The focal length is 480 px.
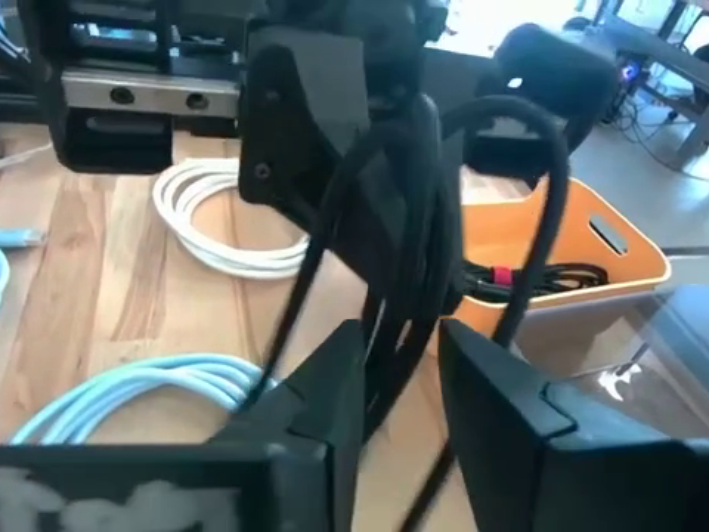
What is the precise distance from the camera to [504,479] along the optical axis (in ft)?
0.25

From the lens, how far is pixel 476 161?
0.657ft

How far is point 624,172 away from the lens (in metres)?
2.74

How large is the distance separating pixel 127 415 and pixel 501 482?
256 millimetres

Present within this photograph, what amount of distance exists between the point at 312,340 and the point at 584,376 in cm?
20.8

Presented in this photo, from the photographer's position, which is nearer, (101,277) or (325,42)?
(325,42)

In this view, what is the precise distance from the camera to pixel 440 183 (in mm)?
116

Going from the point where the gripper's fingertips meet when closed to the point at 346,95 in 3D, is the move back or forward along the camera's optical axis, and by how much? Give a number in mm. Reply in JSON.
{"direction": "forward", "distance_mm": 20}

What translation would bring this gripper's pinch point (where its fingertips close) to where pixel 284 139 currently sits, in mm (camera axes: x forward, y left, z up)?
(35, 34, 56)

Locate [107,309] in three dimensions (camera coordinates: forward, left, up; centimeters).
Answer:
(32.7, 16.7, -2.9)

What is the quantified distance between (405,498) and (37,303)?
0.869 feet

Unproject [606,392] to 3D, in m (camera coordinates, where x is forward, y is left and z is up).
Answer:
(0.354, -0.188, -0.094)

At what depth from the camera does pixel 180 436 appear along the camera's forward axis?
0.27 meters

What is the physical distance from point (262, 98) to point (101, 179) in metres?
0.35

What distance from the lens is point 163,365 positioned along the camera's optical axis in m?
0.29

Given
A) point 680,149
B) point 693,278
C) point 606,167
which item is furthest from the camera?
point 680,149

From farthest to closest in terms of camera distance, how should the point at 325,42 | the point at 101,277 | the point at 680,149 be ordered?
the point at 680,149
the point at 101,277
the point at 325,42

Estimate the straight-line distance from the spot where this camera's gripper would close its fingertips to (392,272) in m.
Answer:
0.02

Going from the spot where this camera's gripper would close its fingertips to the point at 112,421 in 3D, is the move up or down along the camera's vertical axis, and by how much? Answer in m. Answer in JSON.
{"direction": "down", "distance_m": 0.069}

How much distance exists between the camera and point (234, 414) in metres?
0.28

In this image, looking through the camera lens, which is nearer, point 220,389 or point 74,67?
point 74,67

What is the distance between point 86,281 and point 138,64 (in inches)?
9.66

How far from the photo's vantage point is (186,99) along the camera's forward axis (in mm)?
143

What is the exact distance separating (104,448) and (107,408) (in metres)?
0.27

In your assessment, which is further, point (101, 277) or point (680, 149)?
point (680, 149)

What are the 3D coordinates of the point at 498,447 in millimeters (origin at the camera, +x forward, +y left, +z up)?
(77, -23, -29)

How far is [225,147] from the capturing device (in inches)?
19.96
